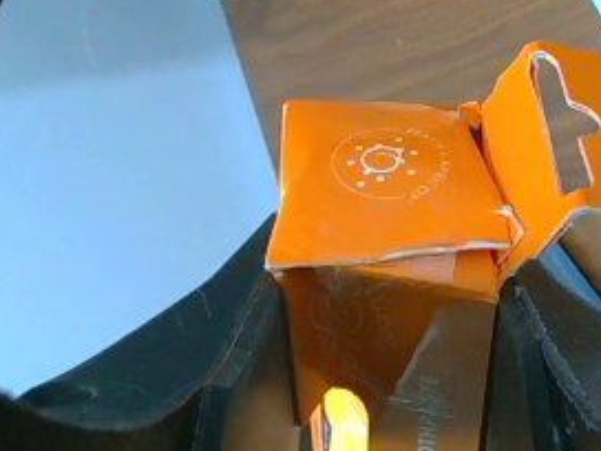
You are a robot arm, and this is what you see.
| 3D distance between point (3, 9) and point (460, 23) | 47.0 cm |
| 3D distance between point (275, 429) and point (160, 376) | 2.1 cm |
| 3D distance between point (157, 195) and point (482, 403) | 71.2 cm |
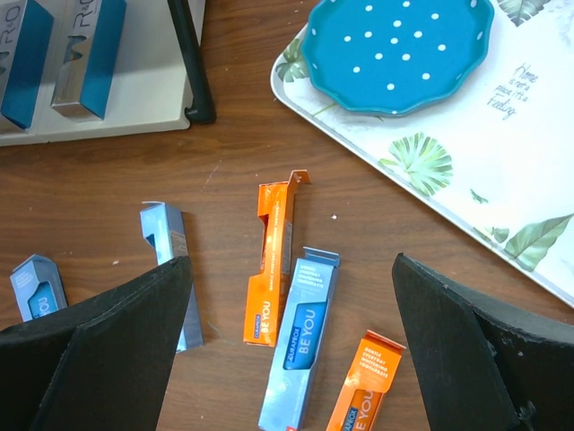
| 3D distance between point (230, 328) and point (280, 321) | 7.1 cm |
| 3D distance between point (211, 373) and point (204, 53) | 40.1 cm |
| 3D distance between point (465, 293) and point (552, 297) | 28.1 cm |
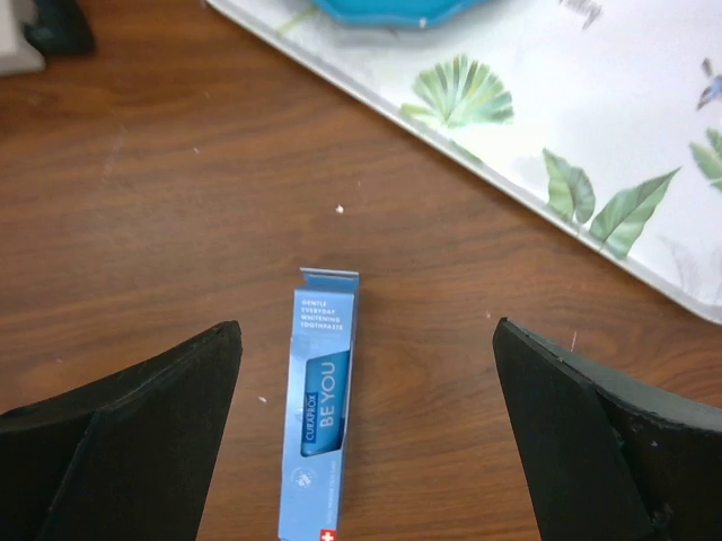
| 3D distance between point (191, 382) and point (525, 259) | 23.8 cm |
| 3D distance between point (68, 294) and point (55, 310) | 1.4 cm |
| 3D distance between point (587, 68) and point (56, 98) | 35.2 cm |
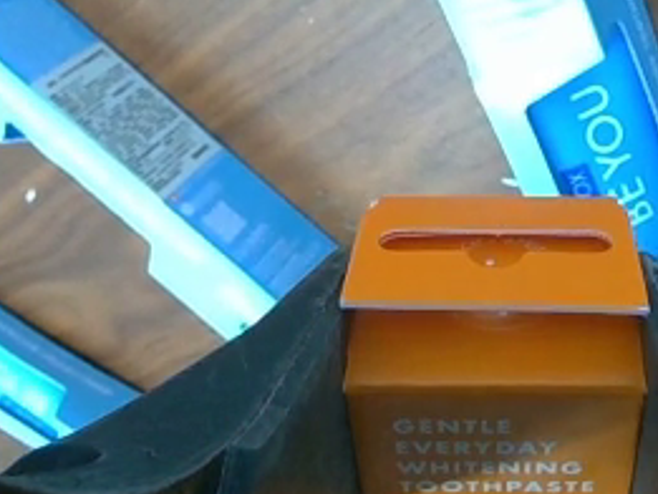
| 3D distance between point (482, 162) and point (573, 470) | 18.5 cm |
| 3D distance between point (86, 369) and point (321, 369) | 38.4 cm |
| 3D distance between point (44, 303) and point (323, 371) | 38.7 cm |
